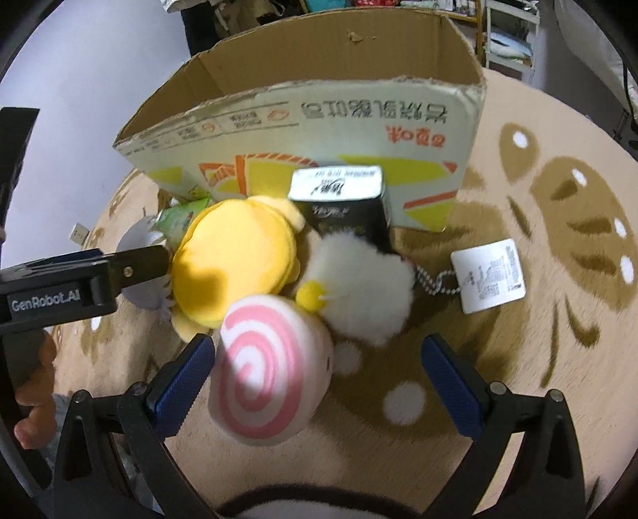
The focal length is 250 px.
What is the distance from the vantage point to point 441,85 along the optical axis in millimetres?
58

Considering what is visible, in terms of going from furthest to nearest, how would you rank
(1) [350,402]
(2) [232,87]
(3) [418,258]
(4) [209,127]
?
1. (2) [232,87]
2. (3) [418,258]
3. (1) [350,402]
4. (4) [209,127]

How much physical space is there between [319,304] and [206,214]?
102 millimetres

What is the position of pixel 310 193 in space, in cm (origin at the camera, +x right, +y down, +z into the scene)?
(-0.3, -3.3, 11.3)

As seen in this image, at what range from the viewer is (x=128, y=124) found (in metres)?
0.137

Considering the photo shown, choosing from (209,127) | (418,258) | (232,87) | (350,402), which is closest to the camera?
(209,127)

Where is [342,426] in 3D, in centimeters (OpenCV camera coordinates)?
(1.5, 9.8, 12.6)

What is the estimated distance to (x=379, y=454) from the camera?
0.113m

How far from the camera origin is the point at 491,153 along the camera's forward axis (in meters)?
0.161

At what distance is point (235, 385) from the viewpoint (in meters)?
0.101

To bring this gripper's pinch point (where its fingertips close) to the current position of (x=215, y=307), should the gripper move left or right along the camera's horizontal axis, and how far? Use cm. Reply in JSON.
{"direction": "left", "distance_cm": 6.0}

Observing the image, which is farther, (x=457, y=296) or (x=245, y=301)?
(x=457, y=296)

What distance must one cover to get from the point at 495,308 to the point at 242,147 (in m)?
0.177

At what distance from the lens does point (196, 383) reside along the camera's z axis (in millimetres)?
85

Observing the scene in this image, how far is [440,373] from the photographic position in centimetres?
8.4

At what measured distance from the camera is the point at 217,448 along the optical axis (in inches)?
5.26

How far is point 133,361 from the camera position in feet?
0.591

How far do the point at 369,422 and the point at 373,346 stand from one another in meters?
0.048

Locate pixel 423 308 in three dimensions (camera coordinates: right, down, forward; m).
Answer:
(0.064, 0.026, 0.139)

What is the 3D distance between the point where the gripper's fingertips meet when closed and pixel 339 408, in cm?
5.2

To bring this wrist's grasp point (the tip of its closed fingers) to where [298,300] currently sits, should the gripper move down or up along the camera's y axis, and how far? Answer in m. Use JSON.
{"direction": "up", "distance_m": 0.019}

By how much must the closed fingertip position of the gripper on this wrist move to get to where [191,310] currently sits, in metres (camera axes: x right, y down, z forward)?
(-0.079, -0.009, 0.006)

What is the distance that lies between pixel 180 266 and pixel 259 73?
8.14 inches

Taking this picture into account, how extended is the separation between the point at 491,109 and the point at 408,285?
0.814 ft

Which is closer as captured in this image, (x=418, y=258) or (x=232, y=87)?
(x=418, y=258)

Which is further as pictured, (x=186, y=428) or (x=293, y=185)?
(x=186, y=428)

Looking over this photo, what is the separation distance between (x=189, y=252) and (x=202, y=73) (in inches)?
8.17
